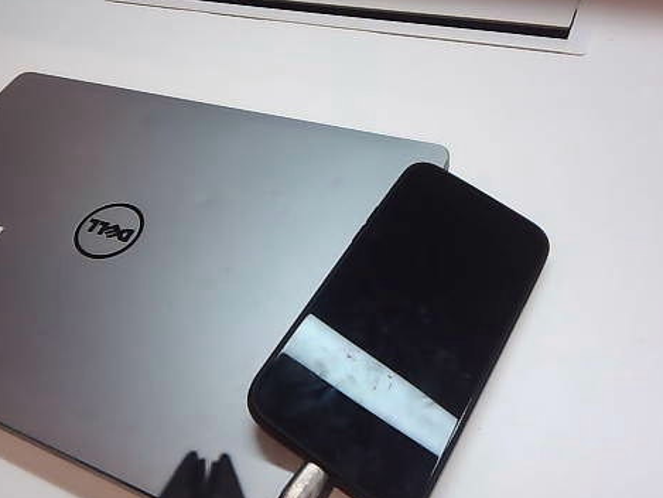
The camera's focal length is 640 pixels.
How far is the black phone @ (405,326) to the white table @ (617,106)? Close to 212mm.
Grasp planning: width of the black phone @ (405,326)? 80mm, roughly.
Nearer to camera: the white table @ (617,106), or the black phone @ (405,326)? Going with the black phone.
